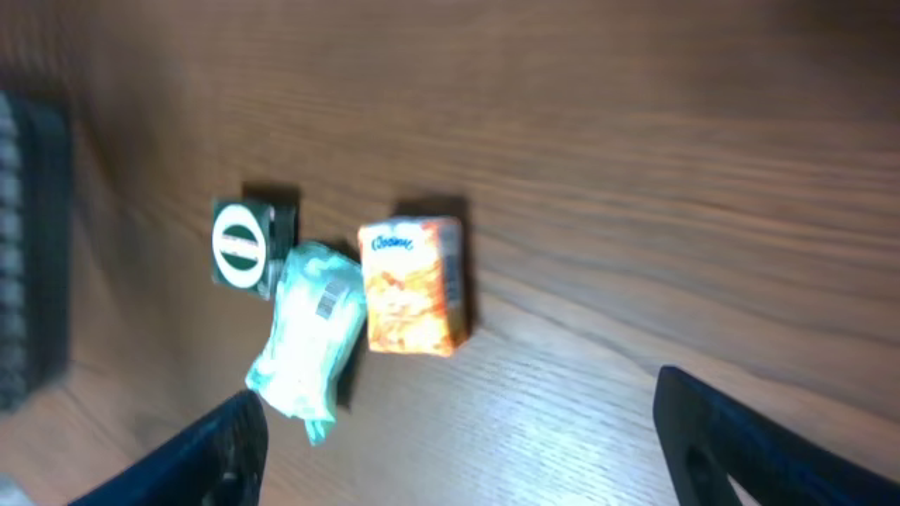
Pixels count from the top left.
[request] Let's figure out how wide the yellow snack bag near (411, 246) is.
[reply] The true width of the yellow snack bag near (411, 246) is 53 mm.
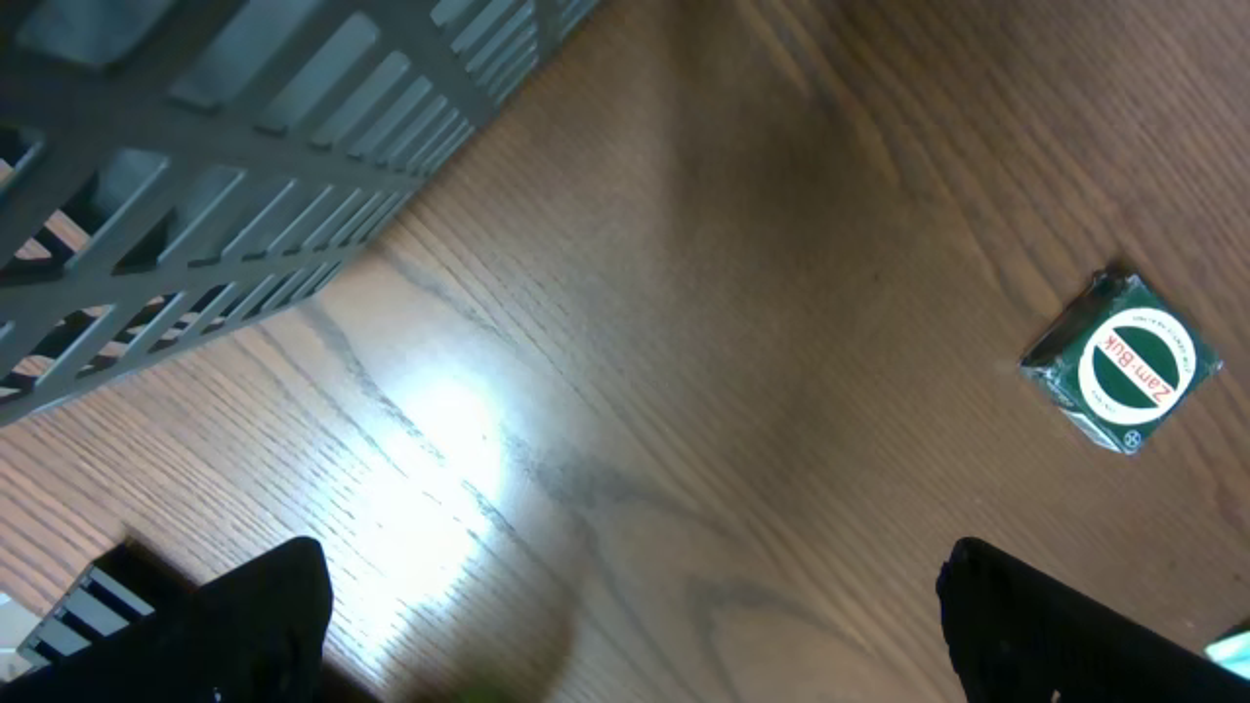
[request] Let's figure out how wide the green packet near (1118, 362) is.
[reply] The true width of the green packet near (1118, 362) is 69 mm.
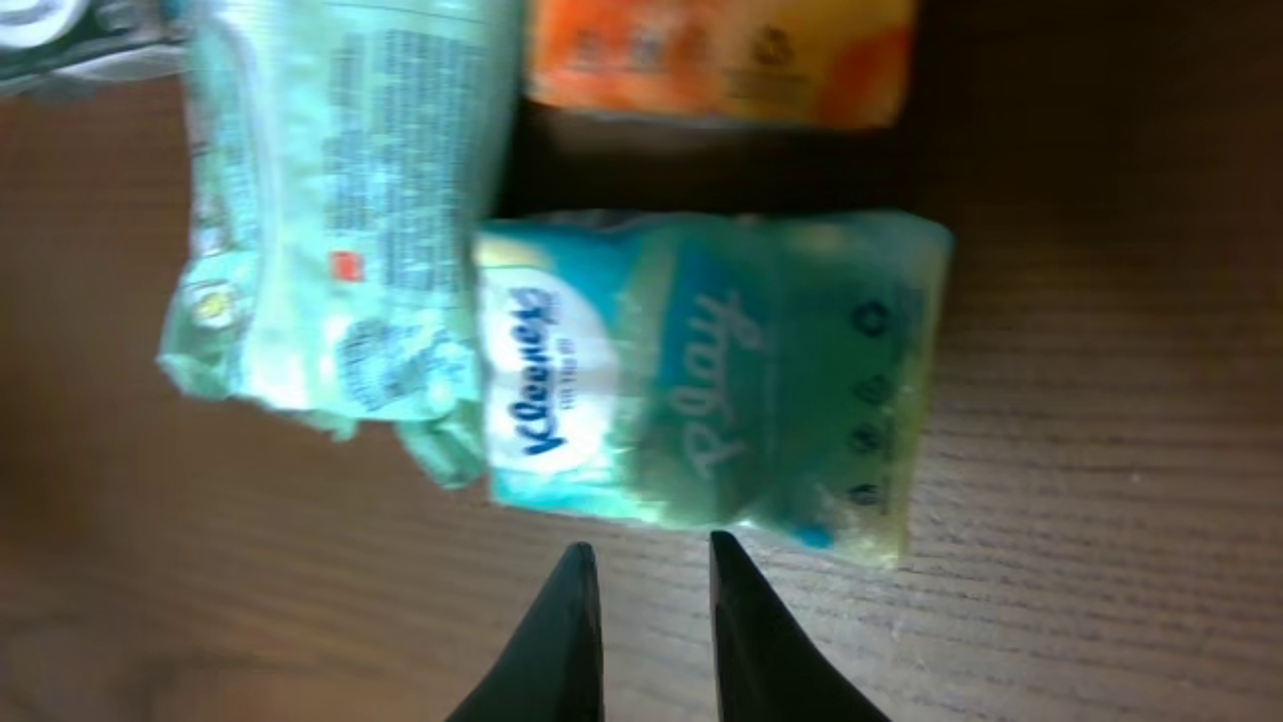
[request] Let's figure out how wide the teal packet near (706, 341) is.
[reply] The true width of the teal packet near (706, 341) is 70 mm.
